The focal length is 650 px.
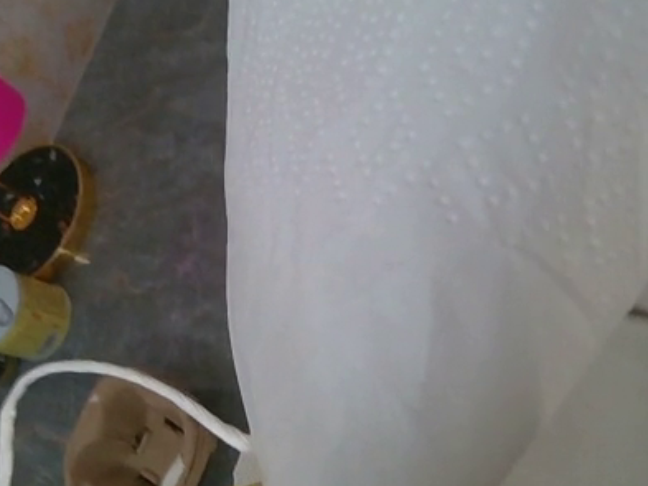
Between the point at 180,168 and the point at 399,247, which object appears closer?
the point at 399,247

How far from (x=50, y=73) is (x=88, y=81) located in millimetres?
94

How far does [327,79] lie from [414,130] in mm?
15

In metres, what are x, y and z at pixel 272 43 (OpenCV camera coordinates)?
(-0.007, -0.026, 0.083)

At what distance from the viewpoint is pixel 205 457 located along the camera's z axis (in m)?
0.43

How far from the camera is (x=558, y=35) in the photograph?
64 millimetres

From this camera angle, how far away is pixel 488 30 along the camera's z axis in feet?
0.22

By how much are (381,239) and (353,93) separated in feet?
0.06

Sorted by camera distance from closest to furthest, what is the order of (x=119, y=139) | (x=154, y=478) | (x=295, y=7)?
(x=295, y=7) → (x=154, y=478) → (x=119, y=139)

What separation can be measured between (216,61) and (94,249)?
8.42 inches

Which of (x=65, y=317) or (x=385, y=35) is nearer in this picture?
(x=385, y=35)

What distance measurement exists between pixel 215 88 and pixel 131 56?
0.436 ft

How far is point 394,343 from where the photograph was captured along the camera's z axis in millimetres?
61

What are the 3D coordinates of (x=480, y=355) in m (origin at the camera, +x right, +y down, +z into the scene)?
(0.014, 0.010, 0.059)

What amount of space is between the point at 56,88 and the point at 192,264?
364 mm

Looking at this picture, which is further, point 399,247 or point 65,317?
point 65,317

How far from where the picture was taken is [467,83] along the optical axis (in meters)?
0.07

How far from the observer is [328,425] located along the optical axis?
6.2 centimetres

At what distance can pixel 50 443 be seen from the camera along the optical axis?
0.55m

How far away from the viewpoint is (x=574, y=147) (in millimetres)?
62

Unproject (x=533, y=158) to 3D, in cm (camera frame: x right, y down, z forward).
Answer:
(2.0, -0.8, 6.2)

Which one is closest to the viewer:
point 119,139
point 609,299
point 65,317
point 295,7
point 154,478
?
point 609,299

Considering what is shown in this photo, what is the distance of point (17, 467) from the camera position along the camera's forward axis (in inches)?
21.84
